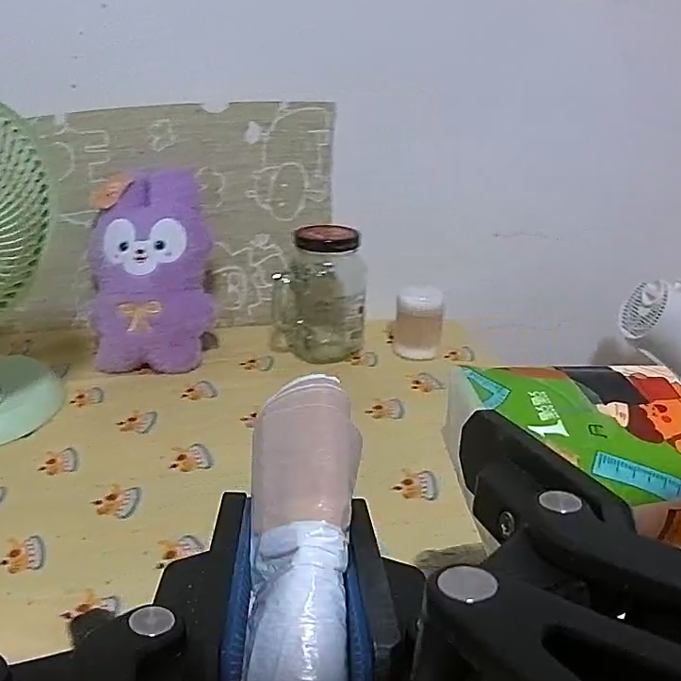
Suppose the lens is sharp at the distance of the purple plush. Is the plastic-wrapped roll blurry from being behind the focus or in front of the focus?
in front of the focus
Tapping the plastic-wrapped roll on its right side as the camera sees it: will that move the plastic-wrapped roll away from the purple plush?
no
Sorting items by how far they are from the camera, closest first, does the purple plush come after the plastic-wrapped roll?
yes
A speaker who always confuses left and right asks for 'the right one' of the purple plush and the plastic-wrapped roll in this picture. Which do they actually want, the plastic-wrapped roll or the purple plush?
the purple plush
